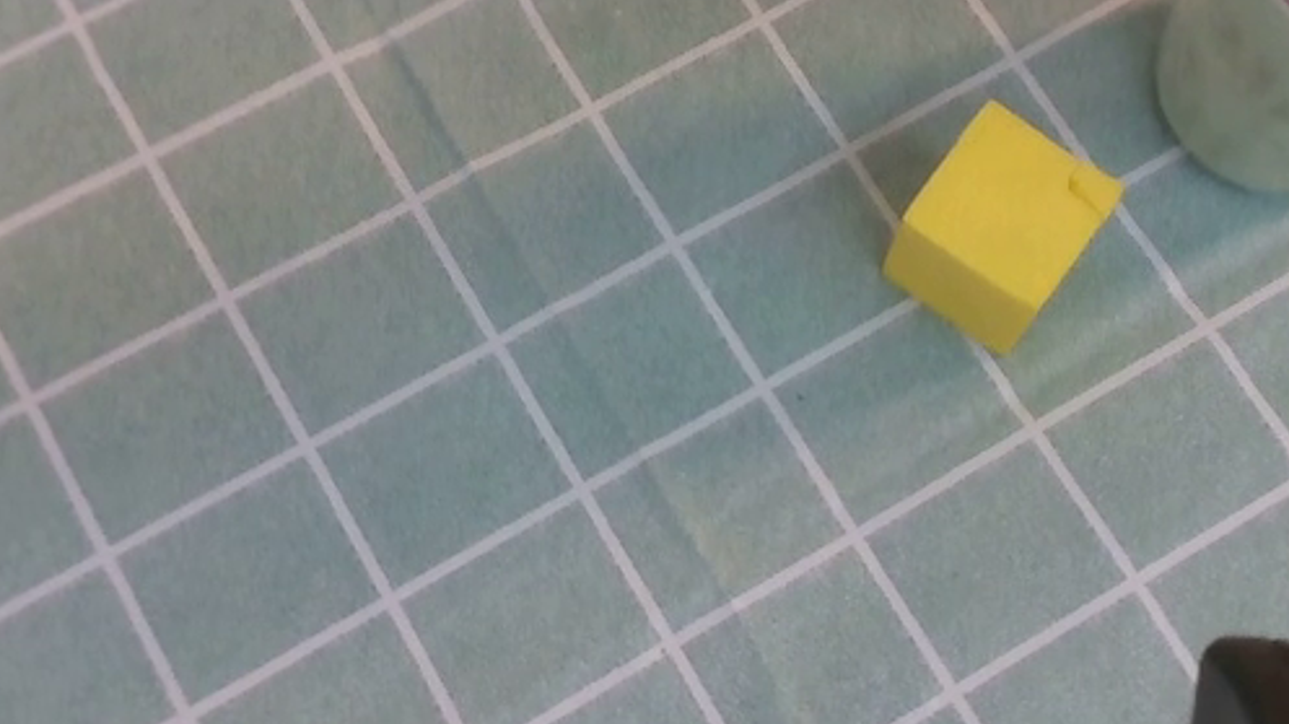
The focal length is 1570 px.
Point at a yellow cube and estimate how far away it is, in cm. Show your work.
Position in the image: (1012, 208)
Opposite edges: (938, 313), (1055, 145)
Size in pixels = sqrt((1055 - 938)**2 + (313 - 145)**2) = 205 px
Real size ~ 4.6 cm
Depth = focal length * real size / size in pixels = 1570 * 4.6 / 205 = 35.2 cm
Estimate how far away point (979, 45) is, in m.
0.384
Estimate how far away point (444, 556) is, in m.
0.345
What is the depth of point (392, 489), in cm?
34.9
